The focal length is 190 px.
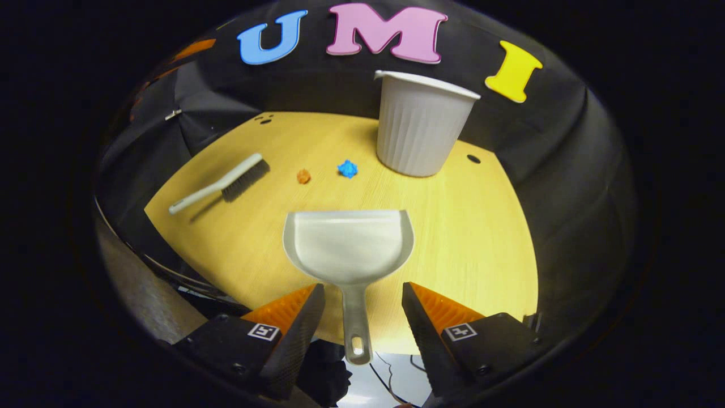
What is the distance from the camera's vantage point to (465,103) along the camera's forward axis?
239mm

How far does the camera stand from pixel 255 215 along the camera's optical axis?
33.3cm

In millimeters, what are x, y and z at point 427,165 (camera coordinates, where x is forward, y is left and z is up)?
(410, -155, 119)

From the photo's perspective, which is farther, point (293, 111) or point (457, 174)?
point (293, 111)

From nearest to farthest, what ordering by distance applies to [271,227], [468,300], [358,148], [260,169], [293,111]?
[468,300], [271,227], [260,169], [358,148], [293,111]

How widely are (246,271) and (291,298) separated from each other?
207 mm

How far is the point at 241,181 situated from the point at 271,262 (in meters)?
0.24

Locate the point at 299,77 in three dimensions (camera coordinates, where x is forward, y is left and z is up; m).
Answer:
(0.472, 0.237, 0.554)

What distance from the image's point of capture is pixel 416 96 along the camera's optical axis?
25.6 cm

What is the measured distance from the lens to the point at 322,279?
253mm

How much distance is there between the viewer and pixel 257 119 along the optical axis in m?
0.68

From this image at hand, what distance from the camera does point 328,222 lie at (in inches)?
12.90

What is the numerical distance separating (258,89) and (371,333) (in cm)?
100.2

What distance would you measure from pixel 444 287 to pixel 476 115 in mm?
612

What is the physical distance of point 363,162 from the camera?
0.48 m

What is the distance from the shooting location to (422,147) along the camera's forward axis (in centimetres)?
35.8

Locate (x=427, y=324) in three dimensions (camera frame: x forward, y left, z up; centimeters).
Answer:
(8.2, -3.8, -7.9)

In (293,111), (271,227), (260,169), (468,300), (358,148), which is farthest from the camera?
(293,111)

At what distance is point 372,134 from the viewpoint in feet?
1.94

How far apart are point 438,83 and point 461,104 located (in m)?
0.15

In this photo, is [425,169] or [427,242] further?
[425,169]

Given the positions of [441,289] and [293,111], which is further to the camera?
[293,111]

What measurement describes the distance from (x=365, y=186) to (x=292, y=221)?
0.631 feet
